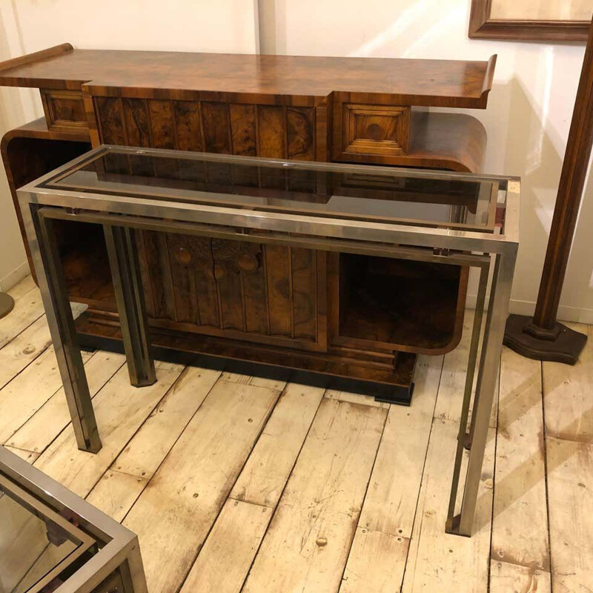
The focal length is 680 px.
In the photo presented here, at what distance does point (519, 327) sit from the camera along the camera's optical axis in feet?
9.46

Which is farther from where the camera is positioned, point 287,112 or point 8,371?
point 8,371

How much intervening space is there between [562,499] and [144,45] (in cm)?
227

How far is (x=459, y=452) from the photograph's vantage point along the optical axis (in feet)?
6.25

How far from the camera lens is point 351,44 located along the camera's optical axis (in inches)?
102

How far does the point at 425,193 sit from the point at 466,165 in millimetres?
254

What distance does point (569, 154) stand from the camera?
2412 millimetres

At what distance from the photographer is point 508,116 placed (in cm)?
262

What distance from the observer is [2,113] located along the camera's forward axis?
313 centimetres

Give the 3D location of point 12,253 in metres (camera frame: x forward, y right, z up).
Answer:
(3.37, -1.41, 0.21)

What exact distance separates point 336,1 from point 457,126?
2.19ft

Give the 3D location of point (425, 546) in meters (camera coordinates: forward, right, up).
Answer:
(1.94, 0.37, -0.71)

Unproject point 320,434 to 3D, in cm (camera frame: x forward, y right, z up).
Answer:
(236, 8, -48)

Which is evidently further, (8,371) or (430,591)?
(8,371)

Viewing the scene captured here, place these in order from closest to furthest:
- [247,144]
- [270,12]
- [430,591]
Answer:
1. [430,591]
2. [247,144]
3. [270,12]

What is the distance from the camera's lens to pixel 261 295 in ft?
8.06

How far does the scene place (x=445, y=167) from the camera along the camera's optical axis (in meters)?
2.06

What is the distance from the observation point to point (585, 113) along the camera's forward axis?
2330mm

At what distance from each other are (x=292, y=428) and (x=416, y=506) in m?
0.53

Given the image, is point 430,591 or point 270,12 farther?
point 270,12

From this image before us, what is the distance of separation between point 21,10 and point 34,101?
15.4 inches

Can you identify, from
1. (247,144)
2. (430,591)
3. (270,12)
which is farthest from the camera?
(270,12)

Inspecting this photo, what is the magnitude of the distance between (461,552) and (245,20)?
1988 mm
